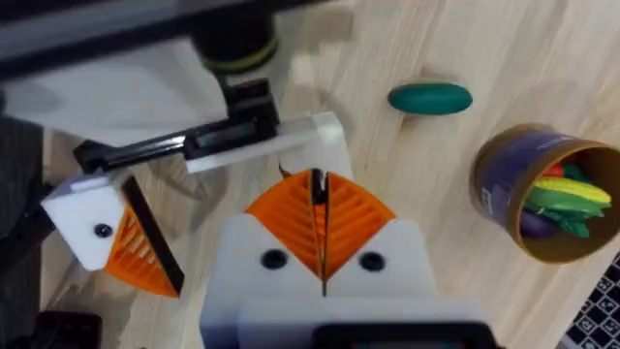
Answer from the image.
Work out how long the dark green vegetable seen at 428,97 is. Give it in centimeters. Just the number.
9
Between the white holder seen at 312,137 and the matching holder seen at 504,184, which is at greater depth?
matching holder
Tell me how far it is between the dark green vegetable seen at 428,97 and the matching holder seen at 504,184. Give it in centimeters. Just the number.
12
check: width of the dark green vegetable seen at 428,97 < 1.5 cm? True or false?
False.
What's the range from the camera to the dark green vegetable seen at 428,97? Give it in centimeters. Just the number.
37
